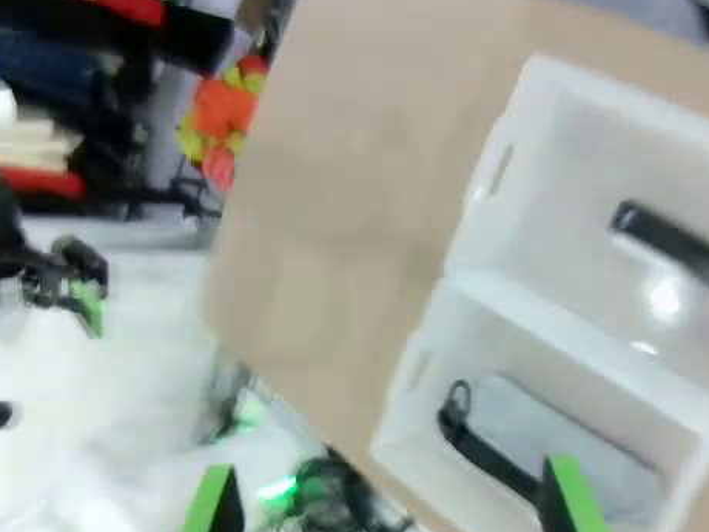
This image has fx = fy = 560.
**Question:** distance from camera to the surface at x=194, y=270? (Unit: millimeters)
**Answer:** Close to 2101 mm.

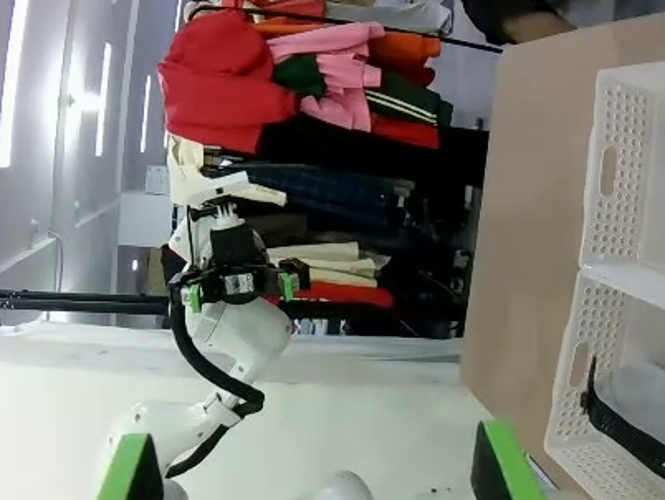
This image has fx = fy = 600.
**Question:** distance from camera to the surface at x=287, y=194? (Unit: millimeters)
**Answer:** Close to 1939 mm.

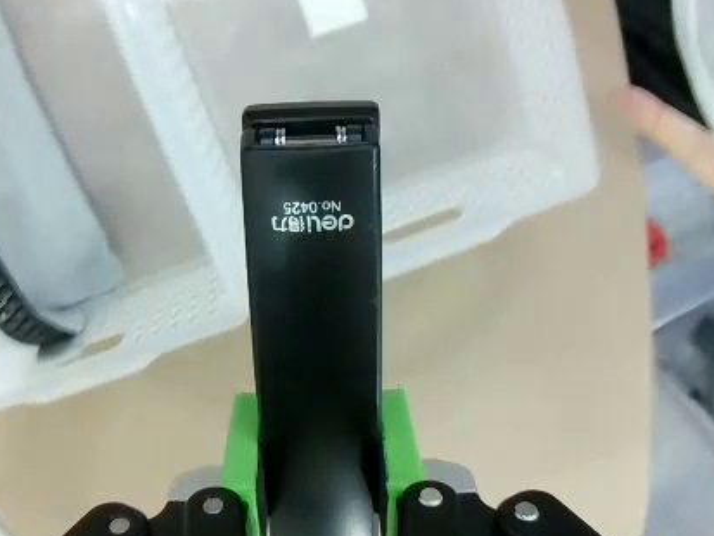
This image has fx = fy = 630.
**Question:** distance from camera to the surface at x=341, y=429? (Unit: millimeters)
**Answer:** Close to 125 mm.

